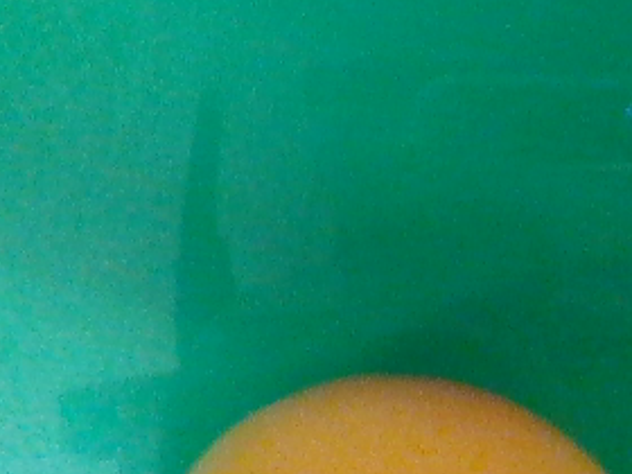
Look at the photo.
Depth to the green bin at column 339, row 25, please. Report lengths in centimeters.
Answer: 17.1 centimetres
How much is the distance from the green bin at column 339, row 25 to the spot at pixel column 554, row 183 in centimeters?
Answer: 3.3 centimetres
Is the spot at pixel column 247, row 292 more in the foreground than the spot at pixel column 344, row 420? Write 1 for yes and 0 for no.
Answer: 0
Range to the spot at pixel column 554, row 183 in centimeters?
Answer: 17.0 centimetres
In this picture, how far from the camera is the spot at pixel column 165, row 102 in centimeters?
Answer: 17.3 centimetres
